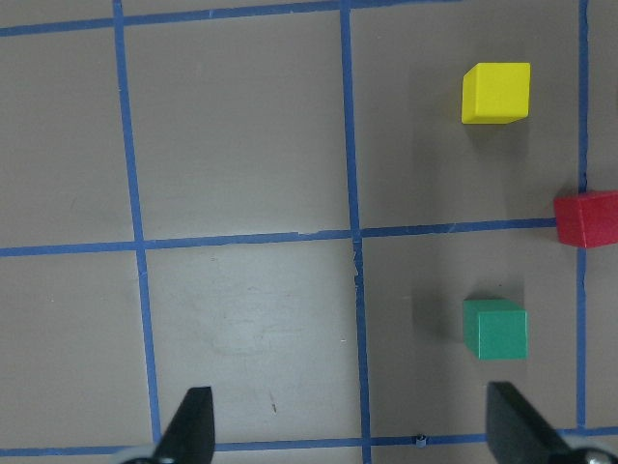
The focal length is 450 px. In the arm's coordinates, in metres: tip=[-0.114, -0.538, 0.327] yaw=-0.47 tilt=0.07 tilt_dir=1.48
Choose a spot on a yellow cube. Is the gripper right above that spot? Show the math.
Yellow cube: pixel (496, 87)
Where the gripper would land: (333, 271)
Offset right in the image ≈ 0.155 m
Offset up in the image ≈ 0.180 m
Image right, in the arm's axes = (cos(yaw), sin(yaw)) = (cos(-0.47), sin(-0.47)) = (0.892, -0.453)
Image up, in the arm's axes = (-sin(yaw), cos(yaw)) = (0.453, 0.892)
Move = offset right × image right + offset up × image up = 0.155 × (0.892, -0.453) + 0.180 × (0.453, 0.892) = (0.220, 0.090) m
New position = tip + move = (-0.114, -0.538) + (0.220, 0.090) = (0.106, -0.448) m
Length of the move = √(0.220² + 0.090²) = 0.238 m
Lined up (within 0.02 m)? 0.238 ≥ 0.02, so no
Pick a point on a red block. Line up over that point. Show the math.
Red block: pixel (586, 217)
Where the gripper would land: (333, 271)
Offset right in the image ≈ 0.243 m
Offset up in the image ≈ 0.056 m
Image right, in the arm's axes = (cos(yaw), sin(yaw)) = (cos(-0.47), sin(-0.47)) = (0.892, -0.453)
Image up, in the arm's axes = (-sin(yaw), cos(yaw)) = (0.453, 0.892)
Move = offset right × image right + offset up × image up = 0.243 × (0.892, -0.453) + 0.056 × (0.453, 0.892) = (0.242, -0.060) m
New position = tip + move = (-0.114, -0.538) + (0.242, -0.060) = (0.128, -0.598) m
Length of the move = √(0.242² + (-0.060)²) = 0.249 m
Lined up to begin with (within 0.02 m)? 0.249 ≥ 0.02, so no
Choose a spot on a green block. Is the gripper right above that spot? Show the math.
Green block: pixel (494, 323)
Where the gripper would land: (333, 271)
Offset right in the image ≈ 0.157 m
Offset up in the image ≈ -0.047 m
Image right, in the arm's axes = (cos(yaw), sin(yaw)) = (cos(-0.47), sin(-0.47)) = (0.892, -0.453)
Image up, in the arm's axes = (-sin(yaw), cos(yaw)) = (0.453, 0.892)
Move = offset right × image right + offset up × image up = 0.157 × (0.892, -0.453) + (-0.047) × (0.453, 0.892) = (0.119, -0.113) m
New position = tip + move = (-0.114, -0.538) + (0.119, -0.113) = (0.005, -0.651) m
Length of the move = √(0.119² + (-0.113)²) = 0.164 m
Lined up (within 0.02 m)? 0.164 ≥ 0.02, so no
